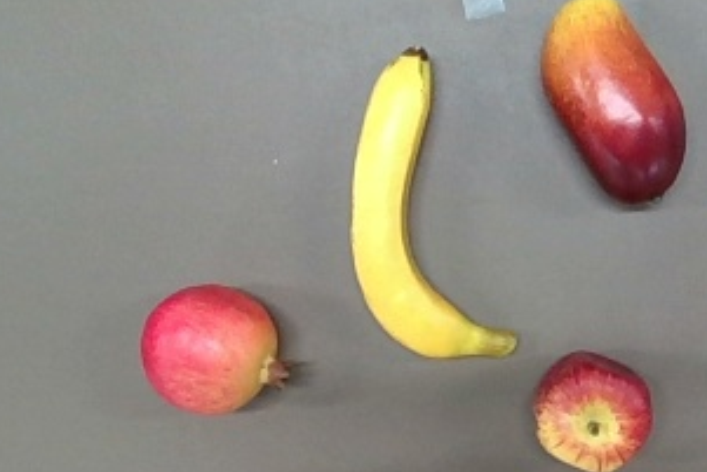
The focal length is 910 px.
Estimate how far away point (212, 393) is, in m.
0.520
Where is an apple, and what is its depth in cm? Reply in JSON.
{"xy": [593, 412], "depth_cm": 51.5}
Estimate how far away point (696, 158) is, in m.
0.549
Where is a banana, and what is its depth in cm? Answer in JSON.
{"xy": [388, 212], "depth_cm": 53.4}
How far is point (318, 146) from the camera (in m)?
0.559
